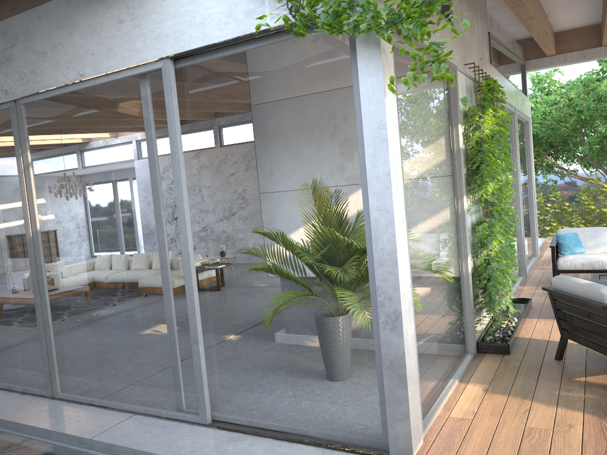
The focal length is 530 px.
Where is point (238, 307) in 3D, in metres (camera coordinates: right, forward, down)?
(-0.47, 3.82, 0.58)

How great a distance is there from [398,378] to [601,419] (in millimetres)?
1445

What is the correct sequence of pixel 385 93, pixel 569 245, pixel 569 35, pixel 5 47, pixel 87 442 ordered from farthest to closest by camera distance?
pixel 569 35 > pixel 569 245 > pixel 5 47 > pixel 87 442 > pixel 385 93

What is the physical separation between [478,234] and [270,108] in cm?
253

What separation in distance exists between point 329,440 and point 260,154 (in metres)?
1.99

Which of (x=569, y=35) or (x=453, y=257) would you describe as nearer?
(x=453, y=257)

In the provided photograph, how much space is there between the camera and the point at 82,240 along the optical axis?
444 centimetres

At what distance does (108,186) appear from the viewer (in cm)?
422

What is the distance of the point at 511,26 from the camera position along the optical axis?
8467mm

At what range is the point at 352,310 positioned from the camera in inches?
133

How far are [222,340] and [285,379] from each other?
58 centimetres

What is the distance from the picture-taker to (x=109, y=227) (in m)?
4.27

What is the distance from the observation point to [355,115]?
3217mm

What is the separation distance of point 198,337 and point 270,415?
77 cm

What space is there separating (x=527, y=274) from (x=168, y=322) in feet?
21.1

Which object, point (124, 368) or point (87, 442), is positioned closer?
point (87, 442)

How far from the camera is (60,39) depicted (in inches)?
169

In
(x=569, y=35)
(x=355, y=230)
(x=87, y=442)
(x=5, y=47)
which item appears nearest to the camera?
(x=355, y=230)

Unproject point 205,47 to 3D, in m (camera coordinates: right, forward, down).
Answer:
(-0.67, 3.60, -1.23)

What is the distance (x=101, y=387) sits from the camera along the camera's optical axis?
4520 millimetres

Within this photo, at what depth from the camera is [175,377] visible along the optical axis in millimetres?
4079

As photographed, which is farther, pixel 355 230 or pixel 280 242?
pixel 280 242

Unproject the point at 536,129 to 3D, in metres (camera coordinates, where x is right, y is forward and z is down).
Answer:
(5.98, 13.51, -2.52)
